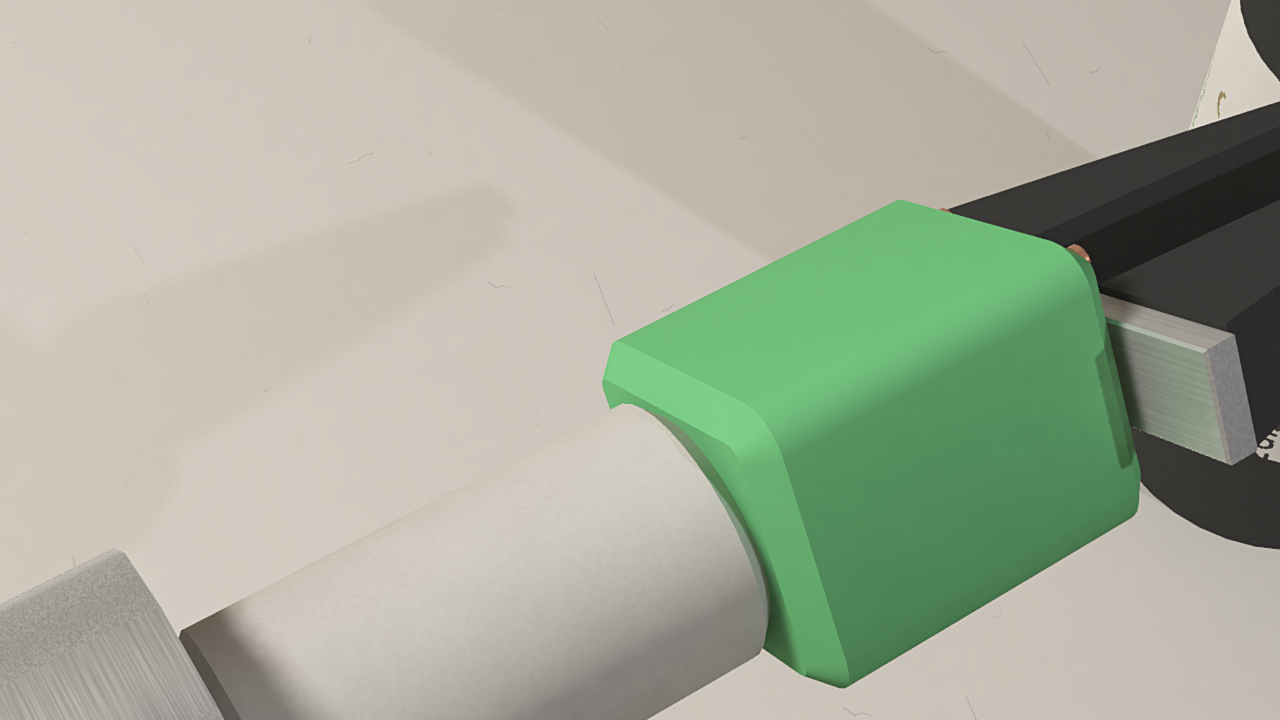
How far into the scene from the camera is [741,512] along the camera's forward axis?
28.3cm

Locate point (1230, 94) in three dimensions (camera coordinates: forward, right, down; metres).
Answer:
(0.451, 0.133, -0.060)

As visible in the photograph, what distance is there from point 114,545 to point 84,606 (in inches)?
11.58

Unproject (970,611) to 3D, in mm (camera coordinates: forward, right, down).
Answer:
(297, 49, 37)

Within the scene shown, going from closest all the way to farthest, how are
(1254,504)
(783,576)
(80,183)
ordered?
(783,576), (1254,504), (80,183)

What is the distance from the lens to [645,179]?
618 millimetres

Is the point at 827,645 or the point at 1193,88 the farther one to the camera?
the point at 1193,88

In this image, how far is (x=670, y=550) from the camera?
27.6 centimetres

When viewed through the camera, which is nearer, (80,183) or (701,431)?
(701,431)

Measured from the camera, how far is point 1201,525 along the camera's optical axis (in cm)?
54.3

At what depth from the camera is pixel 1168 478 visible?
540mm

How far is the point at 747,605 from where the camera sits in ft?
0.926

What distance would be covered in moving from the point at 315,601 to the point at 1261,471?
0.319m

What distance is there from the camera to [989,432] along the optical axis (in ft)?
0.947

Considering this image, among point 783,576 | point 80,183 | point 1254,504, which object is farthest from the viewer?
point 80,183

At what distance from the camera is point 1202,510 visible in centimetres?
53.9

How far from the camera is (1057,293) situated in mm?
289

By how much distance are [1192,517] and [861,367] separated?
293 mm

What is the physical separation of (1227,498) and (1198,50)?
0.186 meters

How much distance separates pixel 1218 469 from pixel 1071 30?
19.2cm

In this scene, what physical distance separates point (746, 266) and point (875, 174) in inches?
2.17

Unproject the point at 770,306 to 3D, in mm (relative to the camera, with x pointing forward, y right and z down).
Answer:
(304, 20, -8)
